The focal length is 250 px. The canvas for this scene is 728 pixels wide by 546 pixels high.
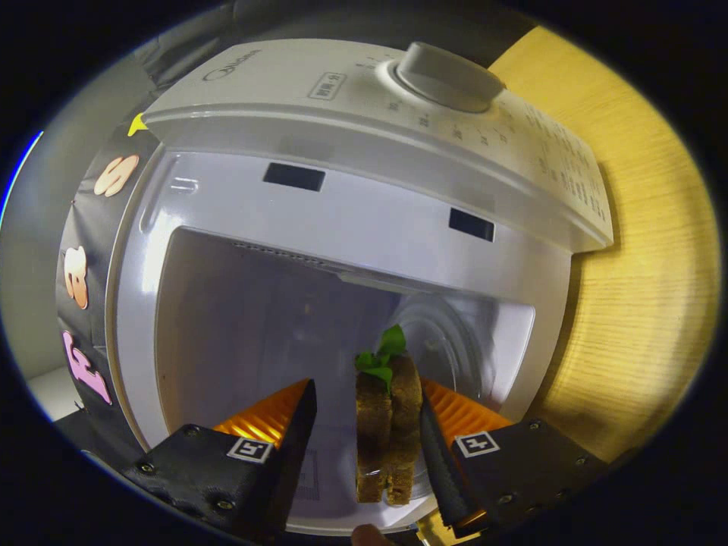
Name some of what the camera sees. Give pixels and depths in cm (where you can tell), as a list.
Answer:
- white microwave (353, 205): 9.1 cm
- glass turntable (456, 334)
- round dial (448, 76)

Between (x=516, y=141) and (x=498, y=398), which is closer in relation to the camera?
(x=516, y=141)

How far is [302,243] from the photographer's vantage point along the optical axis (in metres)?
0.09

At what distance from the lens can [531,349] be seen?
0.351 feet

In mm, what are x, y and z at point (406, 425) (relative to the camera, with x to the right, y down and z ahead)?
(21, 83, 96)

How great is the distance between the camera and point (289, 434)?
0.247ft

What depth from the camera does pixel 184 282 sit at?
0.09m

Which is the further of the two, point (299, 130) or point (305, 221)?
point (305, 221)

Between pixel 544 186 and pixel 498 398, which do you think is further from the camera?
pixel 498 398

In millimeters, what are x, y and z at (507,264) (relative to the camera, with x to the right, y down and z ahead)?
(68, -5, 104)

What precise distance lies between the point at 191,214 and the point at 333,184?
0.06 metres

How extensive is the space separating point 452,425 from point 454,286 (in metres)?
0.07

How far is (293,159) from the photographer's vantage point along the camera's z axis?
0.277ft

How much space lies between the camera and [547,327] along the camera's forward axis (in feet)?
0.36

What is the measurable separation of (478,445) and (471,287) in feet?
0.24

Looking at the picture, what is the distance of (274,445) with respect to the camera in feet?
0.20

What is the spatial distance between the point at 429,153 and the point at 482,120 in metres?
0.03

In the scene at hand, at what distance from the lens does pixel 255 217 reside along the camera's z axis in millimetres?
84
